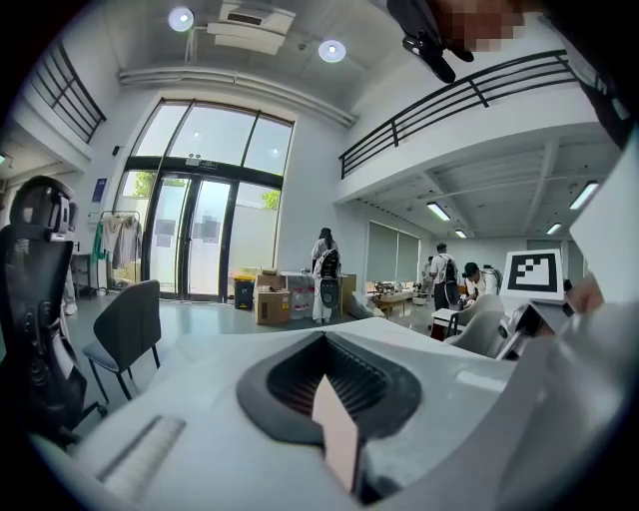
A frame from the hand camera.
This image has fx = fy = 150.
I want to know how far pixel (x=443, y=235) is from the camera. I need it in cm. Approximately 500.0 cm.
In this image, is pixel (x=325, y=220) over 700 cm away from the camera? No.
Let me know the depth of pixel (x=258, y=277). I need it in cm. Approximately 224.1 cm.
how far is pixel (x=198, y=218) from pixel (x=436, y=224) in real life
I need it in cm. Approximately 633.8 cm.
